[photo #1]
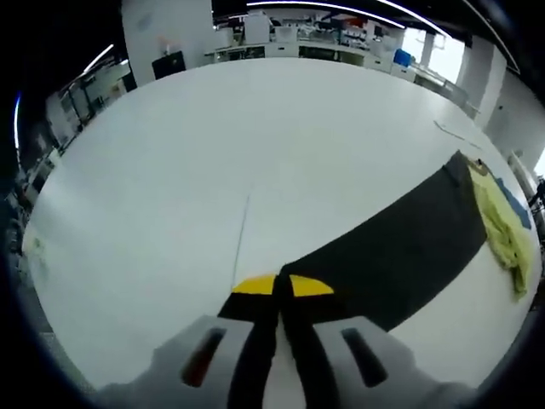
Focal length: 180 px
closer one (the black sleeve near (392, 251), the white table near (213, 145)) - the black sleeve
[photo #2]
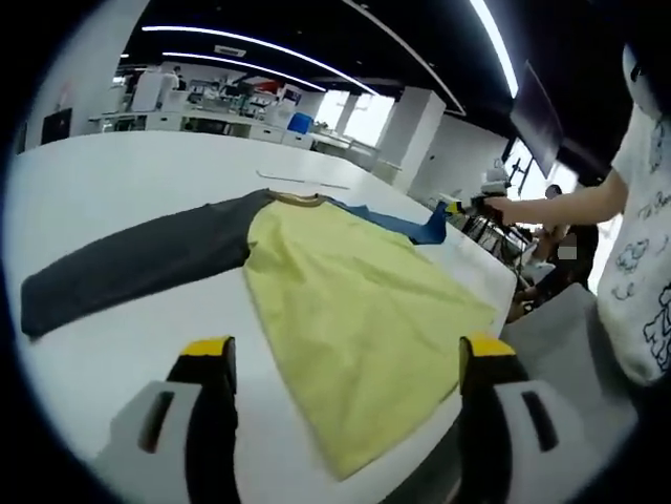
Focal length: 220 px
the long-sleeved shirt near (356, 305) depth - 238mm
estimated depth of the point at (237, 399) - 108mm
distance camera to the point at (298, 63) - 4362mm
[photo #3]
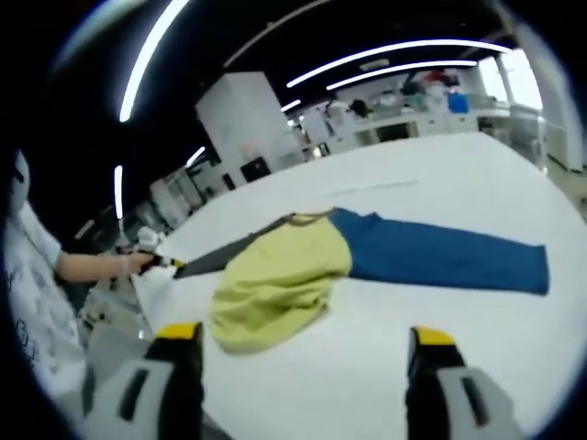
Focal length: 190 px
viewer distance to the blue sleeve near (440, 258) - 210mm
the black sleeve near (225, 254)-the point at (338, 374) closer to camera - the point at (338, 374)
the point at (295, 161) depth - 3154mm
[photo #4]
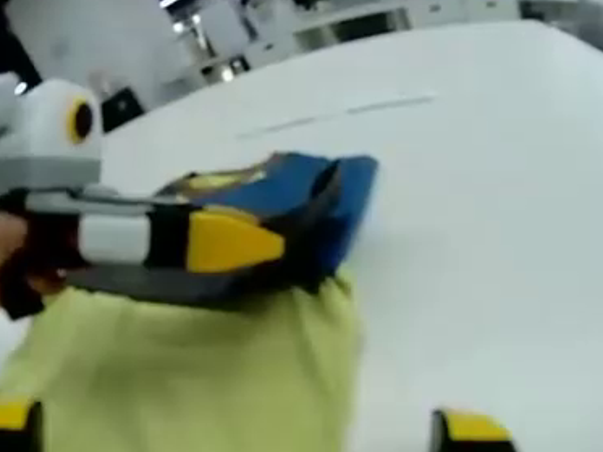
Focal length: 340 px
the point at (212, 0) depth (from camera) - 2034mm
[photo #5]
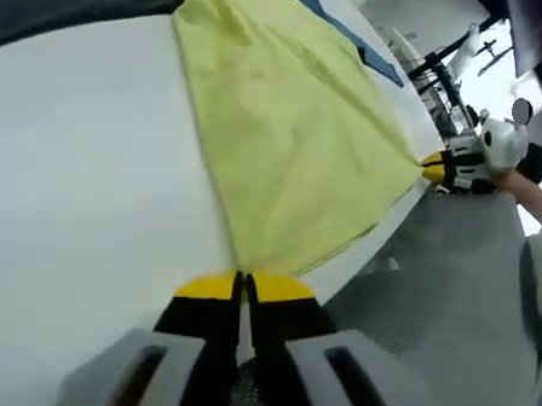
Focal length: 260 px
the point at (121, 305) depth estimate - 91mm
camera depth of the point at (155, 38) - 141mm
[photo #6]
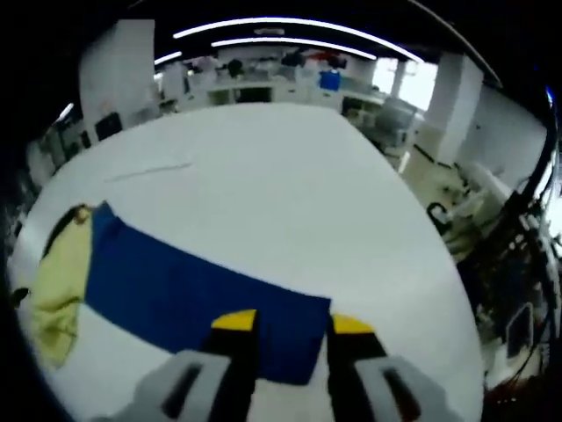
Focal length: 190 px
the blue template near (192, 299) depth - 154mm
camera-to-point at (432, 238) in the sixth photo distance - 234mm
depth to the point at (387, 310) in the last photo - 160mm
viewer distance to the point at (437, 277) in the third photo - 192mm
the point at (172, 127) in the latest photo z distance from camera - 520mm
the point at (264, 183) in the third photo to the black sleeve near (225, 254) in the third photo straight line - 785mm
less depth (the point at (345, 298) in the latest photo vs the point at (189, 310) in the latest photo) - the point at (189, 310) in the latest photo
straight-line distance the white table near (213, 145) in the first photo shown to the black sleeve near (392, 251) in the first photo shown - 254mm
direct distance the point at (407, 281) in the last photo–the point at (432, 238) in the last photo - 114mm
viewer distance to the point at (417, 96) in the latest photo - 2924mm
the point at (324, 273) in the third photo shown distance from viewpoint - 276mm
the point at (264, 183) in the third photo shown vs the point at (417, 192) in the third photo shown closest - the point at (417, 192) in the third photo shown
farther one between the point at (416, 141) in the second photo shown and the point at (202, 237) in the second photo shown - the point at (416, 141) in the second photo shown
